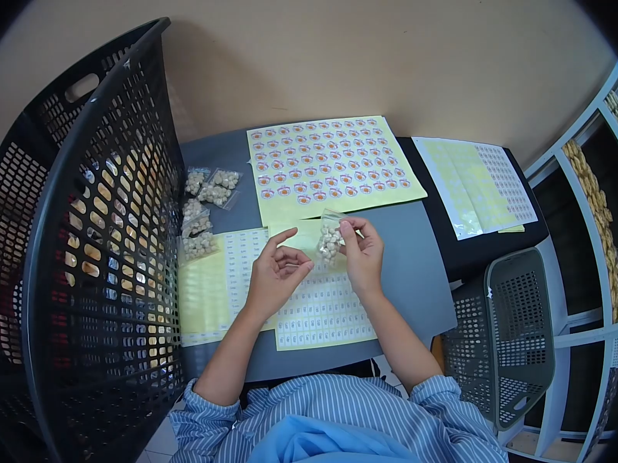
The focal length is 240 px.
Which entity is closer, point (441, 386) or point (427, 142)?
point (441, 386)

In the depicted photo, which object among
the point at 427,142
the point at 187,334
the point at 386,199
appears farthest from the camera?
the point at 427,142

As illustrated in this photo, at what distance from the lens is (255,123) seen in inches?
19.11

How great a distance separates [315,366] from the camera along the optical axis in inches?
12.91

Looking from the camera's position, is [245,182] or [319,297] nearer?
[319,297]

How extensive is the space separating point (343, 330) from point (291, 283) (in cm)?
12.2

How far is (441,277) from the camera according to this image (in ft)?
1.279

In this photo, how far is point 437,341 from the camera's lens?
76.3cm

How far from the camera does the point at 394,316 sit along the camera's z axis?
30.1 cm

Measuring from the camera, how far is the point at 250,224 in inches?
15.91

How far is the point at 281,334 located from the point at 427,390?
24.2cm

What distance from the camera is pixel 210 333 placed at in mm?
327

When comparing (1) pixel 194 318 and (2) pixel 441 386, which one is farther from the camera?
(1) pixel 194 318

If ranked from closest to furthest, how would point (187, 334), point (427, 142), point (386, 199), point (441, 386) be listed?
point (441, 386), point (187, 334), point (386, 199), point (427, 142)

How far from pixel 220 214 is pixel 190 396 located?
12.23 inches

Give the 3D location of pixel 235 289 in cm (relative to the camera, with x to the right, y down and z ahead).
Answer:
(-11.7, 9.2, 35.7)

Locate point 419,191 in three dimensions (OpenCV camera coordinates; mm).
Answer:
(225, -84, 446)

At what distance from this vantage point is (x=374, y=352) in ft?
1.107

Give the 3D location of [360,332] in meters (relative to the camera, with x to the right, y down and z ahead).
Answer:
(0.082, 0.158, 0.346)

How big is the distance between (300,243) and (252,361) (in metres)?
0.205

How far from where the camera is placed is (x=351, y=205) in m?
0.427

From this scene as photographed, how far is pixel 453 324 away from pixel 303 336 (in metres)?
0.279

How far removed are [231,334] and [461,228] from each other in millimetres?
562
